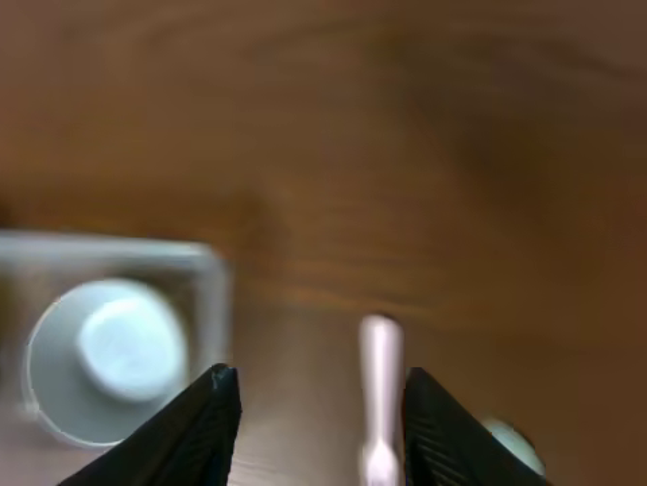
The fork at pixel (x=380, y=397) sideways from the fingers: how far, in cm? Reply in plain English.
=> To line the gripper up with the fork at pixel (x=380, y=397), it needs to move 5.5 cm to the right.
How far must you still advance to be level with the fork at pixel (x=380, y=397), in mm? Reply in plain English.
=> The approach-axis offset between the TCP and the fork at pixel (x=380, y=397) is 215 mm.
